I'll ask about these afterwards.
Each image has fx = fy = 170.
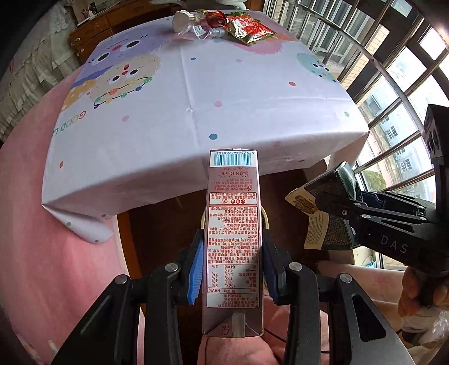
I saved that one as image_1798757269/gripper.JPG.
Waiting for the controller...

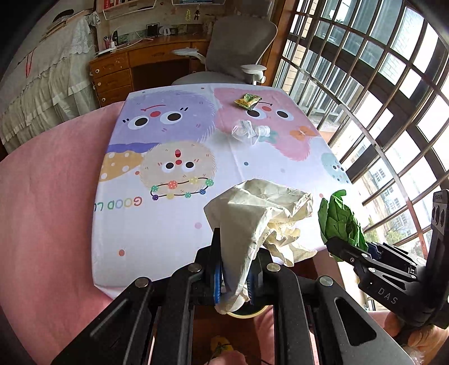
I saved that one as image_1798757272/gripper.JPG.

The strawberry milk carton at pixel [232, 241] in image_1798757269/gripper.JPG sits 0.10 m from the camera.
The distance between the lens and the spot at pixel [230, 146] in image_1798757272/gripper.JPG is 0.43 m.
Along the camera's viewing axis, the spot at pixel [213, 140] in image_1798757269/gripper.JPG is 0.21 m out.
